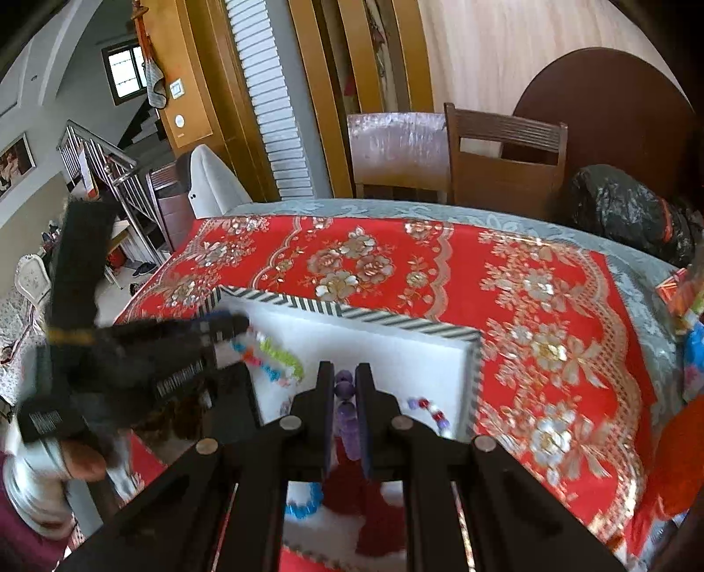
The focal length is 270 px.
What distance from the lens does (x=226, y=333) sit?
17.9cm

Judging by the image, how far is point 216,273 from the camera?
43.5 cm

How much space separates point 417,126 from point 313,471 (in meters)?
0.888

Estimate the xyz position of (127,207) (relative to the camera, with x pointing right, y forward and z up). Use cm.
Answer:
(-178.7, 164.2, 78.9)

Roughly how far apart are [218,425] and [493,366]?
27.0 cm

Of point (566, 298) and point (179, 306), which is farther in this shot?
point (179, 306)

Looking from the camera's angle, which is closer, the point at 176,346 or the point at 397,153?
the point at 176,346

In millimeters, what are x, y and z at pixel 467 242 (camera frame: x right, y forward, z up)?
(194, 374, 90)

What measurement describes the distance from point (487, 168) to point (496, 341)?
625 mm

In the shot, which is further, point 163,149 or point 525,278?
point 163,149

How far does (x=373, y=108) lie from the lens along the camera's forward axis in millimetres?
744

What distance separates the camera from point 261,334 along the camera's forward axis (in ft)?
1.032

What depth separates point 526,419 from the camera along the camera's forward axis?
189 millimetres

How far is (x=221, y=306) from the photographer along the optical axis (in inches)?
13.72

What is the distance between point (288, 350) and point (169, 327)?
0.143 m

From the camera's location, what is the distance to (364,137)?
79.3 cm

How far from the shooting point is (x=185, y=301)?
401 millimetres
